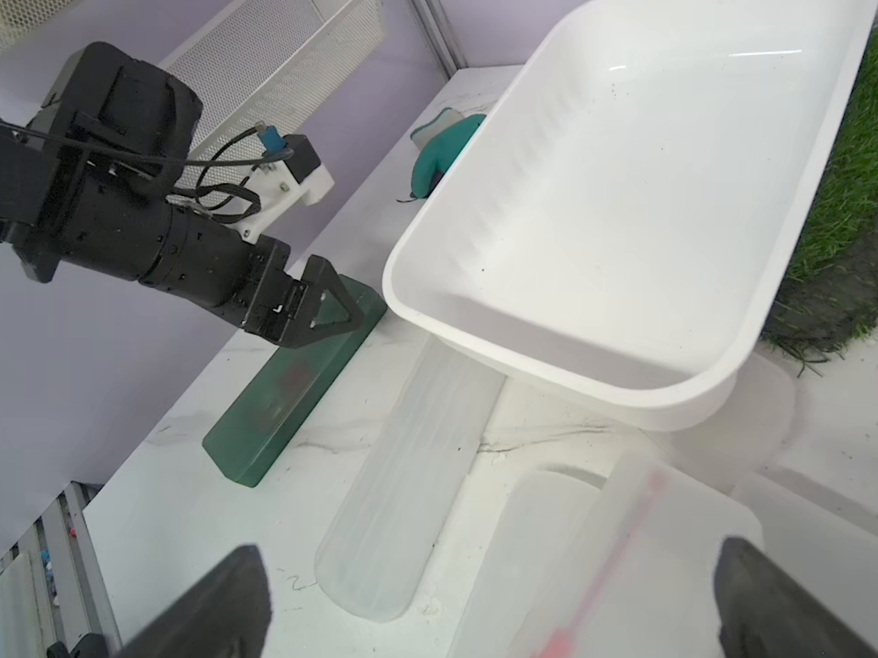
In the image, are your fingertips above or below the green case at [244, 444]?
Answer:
below
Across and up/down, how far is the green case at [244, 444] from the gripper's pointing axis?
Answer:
left: 21.4 centimeters, down: 20.2 centimeters
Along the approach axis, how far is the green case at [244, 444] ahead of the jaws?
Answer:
~25.2 centimeters
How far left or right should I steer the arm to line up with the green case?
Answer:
left: 21.4 centimeters
